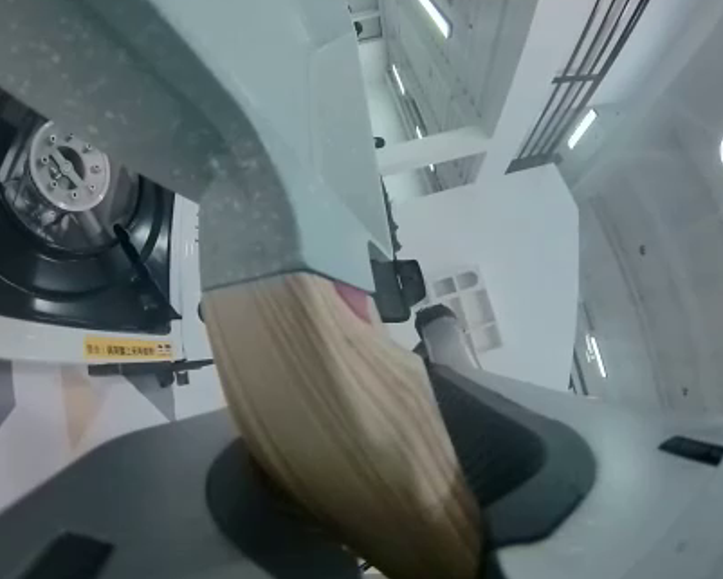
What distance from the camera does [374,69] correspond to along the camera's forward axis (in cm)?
508.4

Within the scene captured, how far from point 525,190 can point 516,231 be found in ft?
2.148

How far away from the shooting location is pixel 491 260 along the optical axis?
305.9 cm

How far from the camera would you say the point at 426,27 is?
3.075 meters

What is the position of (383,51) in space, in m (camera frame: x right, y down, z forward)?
(0.357, -5.760, 5.029)

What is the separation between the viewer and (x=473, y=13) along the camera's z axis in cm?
187.6

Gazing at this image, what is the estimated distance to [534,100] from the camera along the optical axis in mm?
1875

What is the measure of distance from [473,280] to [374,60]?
5866 millimetres

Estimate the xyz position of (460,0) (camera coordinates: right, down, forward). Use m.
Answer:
(1.083, -3.390, 1.947)

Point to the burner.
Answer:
[56,179]

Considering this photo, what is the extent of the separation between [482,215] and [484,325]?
1387 mm

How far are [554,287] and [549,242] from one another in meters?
0.598

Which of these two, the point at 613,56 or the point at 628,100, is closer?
the point at 613,56

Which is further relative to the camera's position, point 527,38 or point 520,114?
point 520,114

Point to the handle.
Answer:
(338, 439)

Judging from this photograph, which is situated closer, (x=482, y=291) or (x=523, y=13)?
(x=523, y=13)

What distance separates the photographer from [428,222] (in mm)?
3214

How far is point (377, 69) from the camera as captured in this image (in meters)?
5.074

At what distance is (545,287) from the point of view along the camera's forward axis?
2946mm
